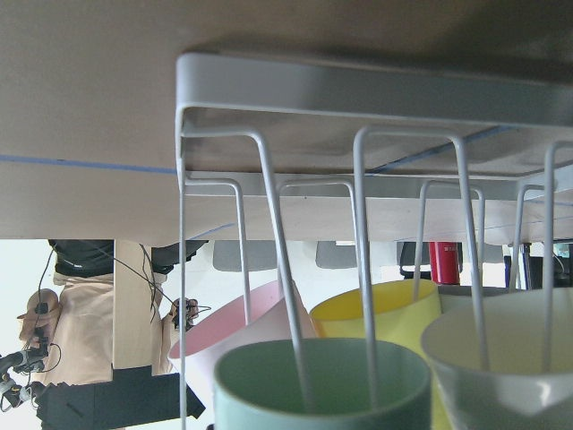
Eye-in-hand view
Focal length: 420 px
Estimate the distance from the camera to the surface at (58, 143).
From where the picture was taken, the surface at (58, 143) is about 18.2 centimeters away.
Is the surface at (363, 20) at a shallower depth than the surface at (383, 288)? (yes/no)
Yes.
Which one is closer up, the surface at (4, 364) or the surface at (558, 72)?
The nearer to the camera, of the surface at (4, 364) and the surface at (558, 72), is the surface at (558, 72).
Report the depth value at the surface at (36, 340).
The range from the camera to the surface at (36, 340) is 122.4 centimeters.
Guess how far the surface at (316, 126) is from the lens.
Seen from the camera, the surface at (316, 126) lies at a depth of 17.1 centimeters.
